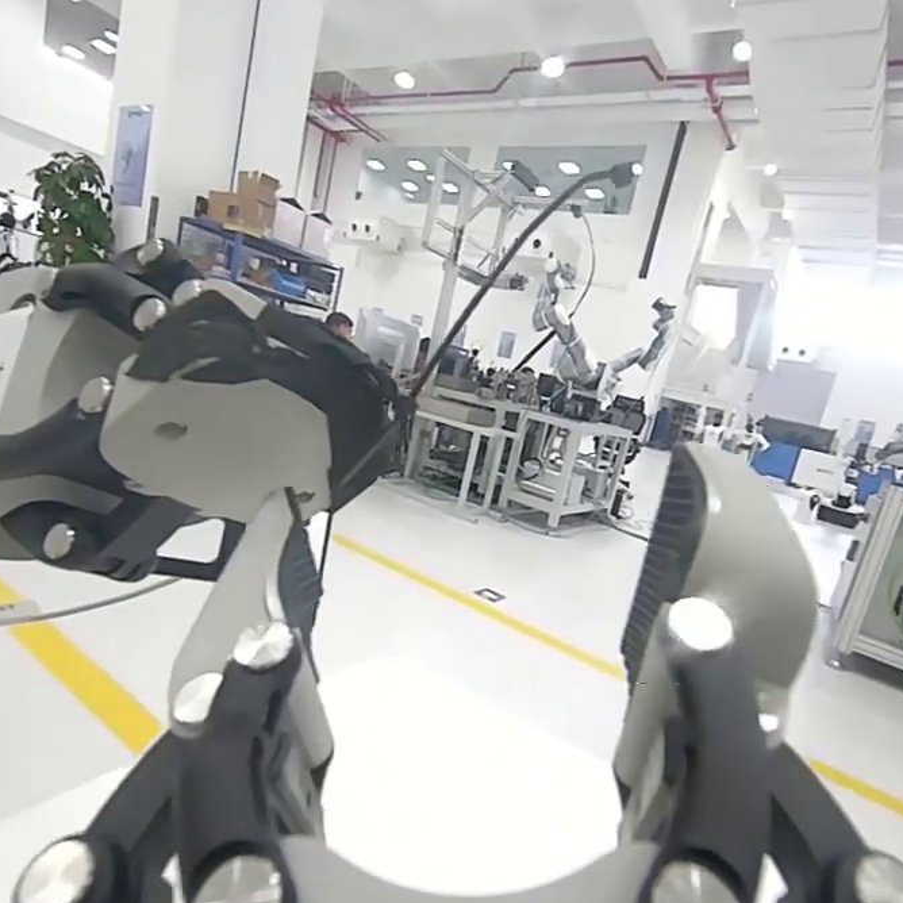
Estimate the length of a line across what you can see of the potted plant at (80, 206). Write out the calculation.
Real span ≈ 55.2 cm
Edges: (37, 211), (109, 204)
Span in pixels = √((109 − 37)² + (211 − 204)²) = 72 px
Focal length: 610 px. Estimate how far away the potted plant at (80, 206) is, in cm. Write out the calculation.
Distance from the camera = focal length × real span / span in pixels = 610 × 55.2 / 72 = 467.7 cm
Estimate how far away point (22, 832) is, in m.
0.373
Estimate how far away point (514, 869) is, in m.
0.434
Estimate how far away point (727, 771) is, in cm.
6.6
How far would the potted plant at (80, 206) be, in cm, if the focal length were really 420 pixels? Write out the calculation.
Distance from the camera = focal length × real span / span in pixels = 420 × 55.2 / 72 = 322.0 cm
